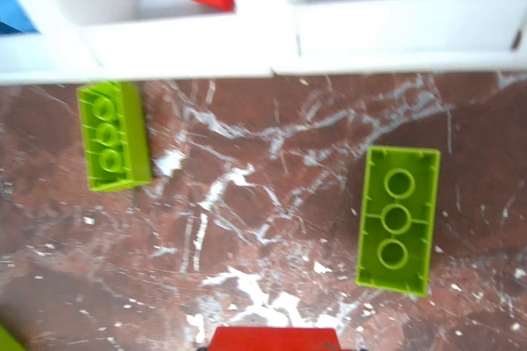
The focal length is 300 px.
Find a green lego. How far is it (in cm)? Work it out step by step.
Position in the image: (401, 181)
Endpoints: (361, 216), (433, 223)
Span in pixels = sqrt((433 - 361)**2 + (223 - 216)**2) = 72 px
True span ~ 3.3 cm
Distance from the camera = focal length * true span / span in pixels = 300 * 3.3 / 72 = 13.8 cm
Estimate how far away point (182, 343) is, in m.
0.200
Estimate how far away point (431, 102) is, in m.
0.162
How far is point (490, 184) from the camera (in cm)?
15.3
